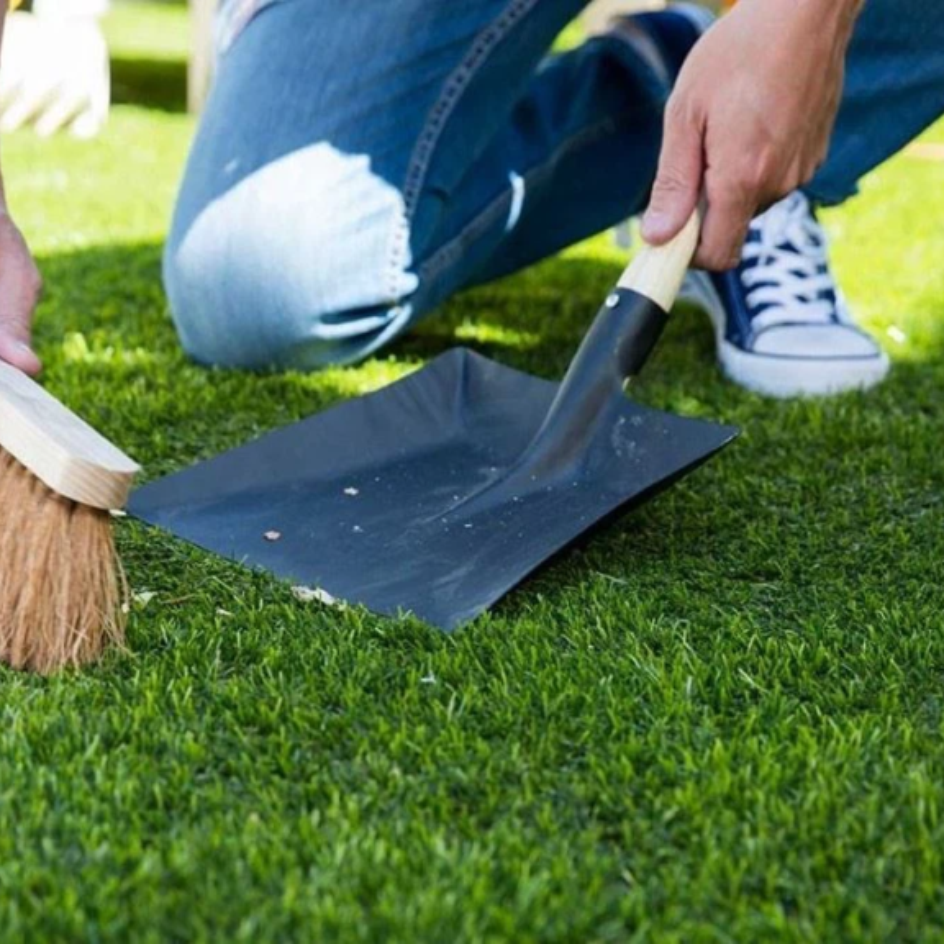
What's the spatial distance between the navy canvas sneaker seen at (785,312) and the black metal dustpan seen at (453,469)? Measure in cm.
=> About 39.9 cm
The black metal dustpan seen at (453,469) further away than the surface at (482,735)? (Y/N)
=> Y
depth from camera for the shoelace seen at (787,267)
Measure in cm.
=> About 170.0 cm
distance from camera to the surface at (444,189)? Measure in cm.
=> About 165.0 cm
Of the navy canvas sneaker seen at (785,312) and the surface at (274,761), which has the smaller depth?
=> The surface at (274,761)
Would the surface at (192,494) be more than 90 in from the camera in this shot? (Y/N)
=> N
